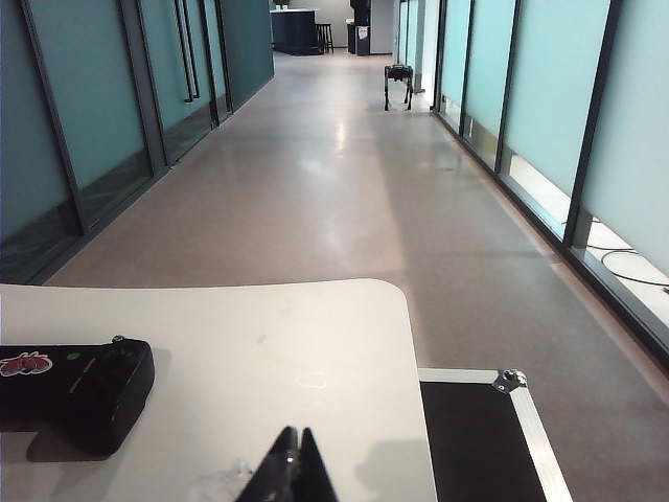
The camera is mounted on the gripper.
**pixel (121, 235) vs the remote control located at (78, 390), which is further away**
pixel (121, 235)

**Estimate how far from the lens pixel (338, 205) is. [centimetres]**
around 275.5 centimetres

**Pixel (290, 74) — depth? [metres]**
around 6.829 metres

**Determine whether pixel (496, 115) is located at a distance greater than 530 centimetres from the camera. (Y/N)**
N

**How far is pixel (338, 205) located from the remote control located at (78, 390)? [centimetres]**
around 239.2 centimetres

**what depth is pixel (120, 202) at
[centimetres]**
around 268.1 centimetres

